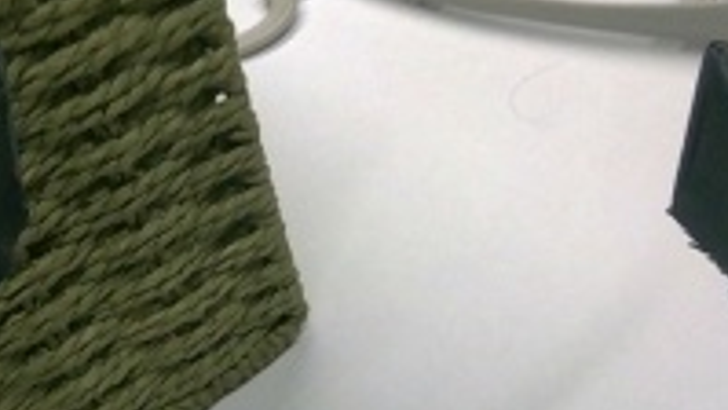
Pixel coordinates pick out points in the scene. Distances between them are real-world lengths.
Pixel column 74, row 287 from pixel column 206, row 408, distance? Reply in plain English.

Around 5 centimeters, point to point.

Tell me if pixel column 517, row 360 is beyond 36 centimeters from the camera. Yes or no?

no

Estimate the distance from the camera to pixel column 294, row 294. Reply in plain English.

Estimated at 20 centimeters.

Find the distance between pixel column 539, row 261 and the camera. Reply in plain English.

22 centimeters or so.

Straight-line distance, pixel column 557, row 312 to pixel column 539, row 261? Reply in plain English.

Estimated: 2 centimeters.

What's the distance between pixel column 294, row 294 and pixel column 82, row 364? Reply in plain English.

Somewhere around 6 centimeters.

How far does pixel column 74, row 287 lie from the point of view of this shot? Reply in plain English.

16 centimeters, roughly.

